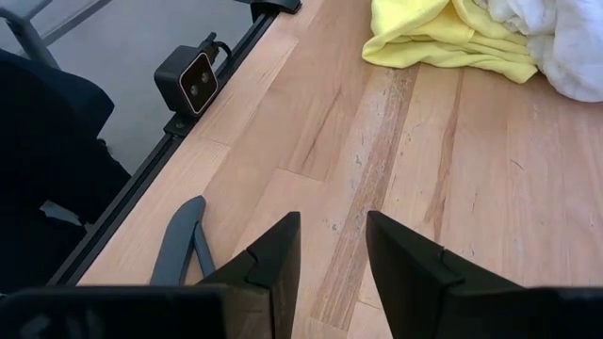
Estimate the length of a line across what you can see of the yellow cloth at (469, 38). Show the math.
Real span: about 16.3 cm
Opposite edges: (371, 26), (525, 45)
Span in the image = sqrt((525 - 371)^2 + (45 - 26)^2) = 155 px
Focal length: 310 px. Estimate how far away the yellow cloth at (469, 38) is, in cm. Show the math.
Distance from the camera = focal length * real span / span in the image = 310 * 16.3 / 155 = 32.6 cm
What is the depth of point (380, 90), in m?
0.318
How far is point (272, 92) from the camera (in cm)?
31.5
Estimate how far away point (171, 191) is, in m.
0.252
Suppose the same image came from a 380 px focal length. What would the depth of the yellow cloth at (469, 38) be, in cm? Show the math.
Distance from the camera = focal length * real span / span in the image = 380 * 16.3 / 155 = 40.0 cm
